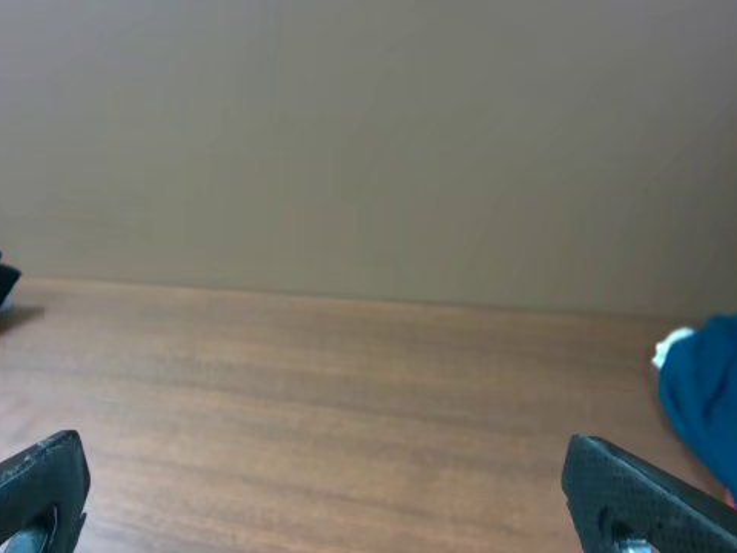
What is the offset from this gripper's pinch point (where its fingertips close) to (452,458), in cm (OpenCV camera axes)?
(7.0, 10.4, 29.0)

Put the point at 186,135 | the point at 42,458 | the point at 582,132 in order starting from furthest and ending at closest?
the point at 186,135 → the point at 582,132 → the point at 42,458

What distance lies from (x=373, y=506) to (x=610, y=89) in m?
0.45

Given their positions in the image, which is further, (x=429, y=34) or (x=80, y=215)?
(x=80, y=215)

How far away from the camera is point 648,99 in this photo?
510 mm

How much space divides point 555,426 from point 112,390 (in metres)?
0.40

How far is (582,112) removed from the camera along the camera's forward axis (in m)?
0.53

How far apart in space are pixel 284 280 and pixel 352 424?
0.962 ft

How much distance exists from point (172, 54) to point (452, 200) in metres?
0.37

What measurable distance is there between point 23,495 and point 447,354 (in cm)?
47.8

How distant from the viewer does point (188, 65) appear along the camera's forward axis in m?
0.57

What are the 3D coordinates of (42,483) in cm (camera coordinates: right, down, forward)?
(-5.2, 3.3, 7.6)

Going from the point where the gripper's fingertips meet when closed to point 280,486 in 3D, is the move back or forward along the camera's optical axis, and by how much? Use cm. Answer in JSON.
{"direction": "forward", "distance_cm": 26.2}

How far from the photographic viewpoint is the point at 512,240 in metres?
0.59

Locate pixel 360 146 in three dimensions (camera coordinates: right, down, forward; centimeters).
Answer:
(-1.1, -15.1, 57.8)

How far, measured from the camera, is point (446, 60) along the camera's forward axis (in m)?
0.53

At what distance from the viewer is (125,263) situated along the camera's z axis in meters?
0.71

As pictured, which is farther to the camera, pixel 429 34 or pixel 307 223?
pixel 307 223

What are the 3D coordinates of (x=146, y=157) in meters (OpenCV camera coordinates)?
(-0.291, -0.156, 0.631)

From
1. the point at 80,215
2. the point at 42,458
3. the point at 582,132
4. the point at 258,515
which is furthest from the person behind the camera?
the point at 80,215

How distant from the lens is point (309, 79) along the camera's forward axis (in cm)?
55.7

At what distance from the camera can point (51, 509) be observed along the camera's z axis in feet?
0.26

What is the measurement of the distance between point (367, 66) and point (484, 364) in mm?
339

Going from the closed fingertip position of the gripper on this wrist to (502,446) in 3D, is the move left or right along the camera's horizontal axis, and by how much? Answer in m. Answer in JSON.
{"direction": "right", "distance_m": 0.111}

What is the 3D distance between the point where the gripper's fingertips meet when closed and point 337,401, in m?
0.36

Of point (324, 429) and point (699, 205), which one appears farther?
point (699, 205)

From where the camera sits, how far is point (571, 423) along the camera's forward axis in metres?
0.43
